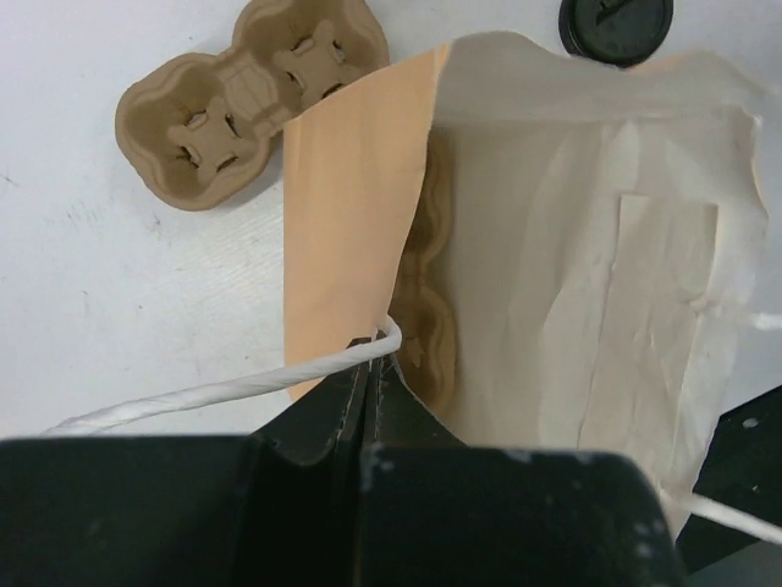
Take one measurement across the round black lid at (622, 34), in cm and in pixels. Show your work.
Real size ~ 8.5 cm
Endpoints: (560, 34), (666, 34)
Size in the image = 666 - 560 = 106 px
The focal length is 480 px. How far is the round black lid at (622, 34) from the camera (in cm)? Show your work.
Distance = focal length * real size / size in the image = 480 * 8.5 / 106 = 38.5 cm
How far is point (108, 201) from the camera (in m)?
0.424
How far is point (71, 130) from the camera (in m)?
0.415
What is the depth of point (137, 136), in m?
0.367
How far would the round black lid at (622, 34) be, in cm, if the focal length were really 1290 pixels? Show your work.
Distance = focal length * real size / size in the image = 1290 * 8.5 / 106 = 103.4 cm
